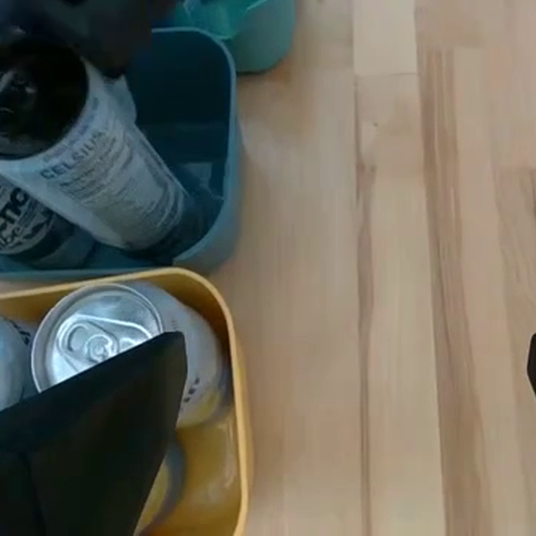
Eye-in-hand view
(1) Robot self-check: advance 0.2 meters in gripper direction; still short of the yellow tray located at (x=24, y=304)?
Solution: no
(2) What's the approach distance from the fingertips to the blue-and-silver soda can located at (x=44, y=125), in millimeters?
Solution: 97 millimeters.
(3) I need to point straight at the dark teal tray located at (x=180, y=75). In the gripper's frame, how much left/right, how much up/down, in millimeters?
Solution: The in-plane displacement from the gripper axis to the dark teal tray located at (x=180, y=75) amounts to 103 millimeters to the left and 67 millimeters up.
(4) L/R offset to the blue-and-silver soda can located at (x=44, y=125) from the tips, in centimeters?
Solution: 11.8 centimeters to the left to line up with the blue-and-silver soda can located at (x=44, y=125).
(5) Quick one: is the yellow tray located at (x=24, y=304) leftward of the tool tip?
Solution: yes
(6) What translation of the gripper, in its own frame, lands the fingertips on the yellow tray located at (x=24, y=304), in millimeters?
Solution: The TCP reaches the yellow tray located at (x=24, y=304) after a tool-frame translation of 162 millimeters to the left, 44 millimeters down and 126 millimeters forward.
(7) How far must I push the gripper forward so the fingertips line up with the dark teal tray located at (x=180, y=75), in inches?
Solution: It's 9.4 inches.
